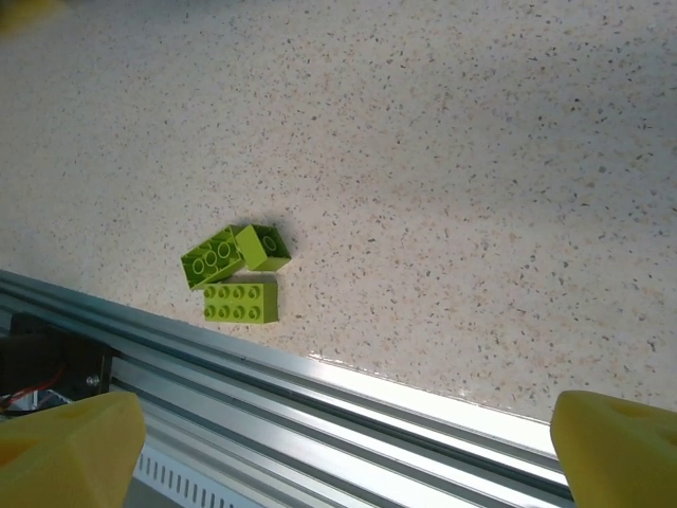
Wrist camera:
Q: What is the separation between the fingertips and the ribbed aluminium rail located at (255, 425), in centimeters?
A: 28.6 cm
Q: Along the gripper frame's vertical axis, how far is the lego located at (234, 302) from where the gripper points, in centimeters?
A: down: 10.9 cm
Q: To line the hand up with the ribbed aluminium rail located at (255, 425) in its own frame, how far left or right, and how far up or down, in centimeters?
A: left: 7.4 cm, down: 20.8 cm
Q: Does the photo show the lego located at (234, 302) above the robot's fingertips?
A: yes
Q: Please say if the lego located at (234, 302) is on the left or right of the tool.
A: left
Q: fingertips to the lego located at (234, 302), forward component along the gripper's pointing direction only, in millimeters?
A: 217 mm
